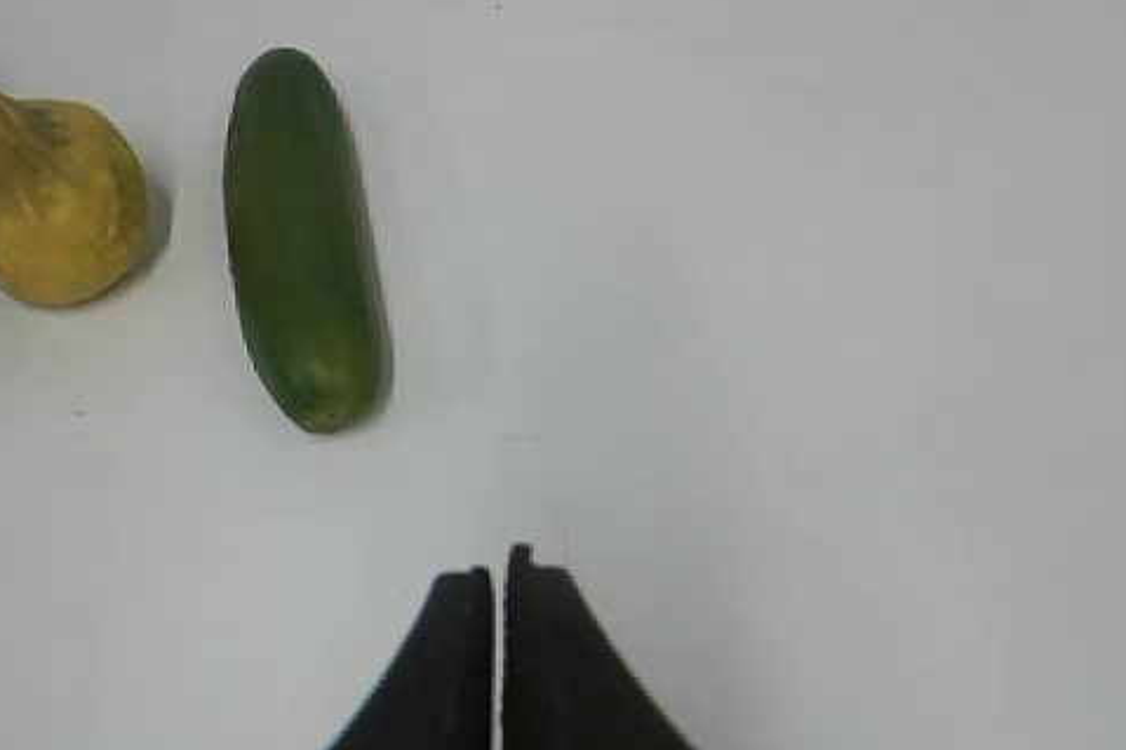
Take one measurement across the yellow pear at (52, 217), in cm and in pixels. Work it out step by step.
Physical size ≈ 7.0 cm
Edges: (24, 101), (73, 304)
Size in pixels = √((73 − 24)² + (304 − 101)²) = 209 px
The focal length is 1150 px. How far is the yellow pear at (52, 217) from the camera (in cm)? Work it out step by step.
Distance = focal length × physical size / size in pixels = 1150 × 7.0 / 209 = 38.5 cm
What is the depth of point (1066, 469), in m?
0.379
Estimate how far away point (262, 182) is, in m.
0.407
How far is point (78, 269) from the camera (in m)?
0.396
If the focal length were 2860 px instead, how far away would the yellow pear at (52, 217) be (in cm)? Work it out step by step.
Distance = focal length × physical size / size in pixels = 2860 × 7.0 / 209 = 95.8 cm
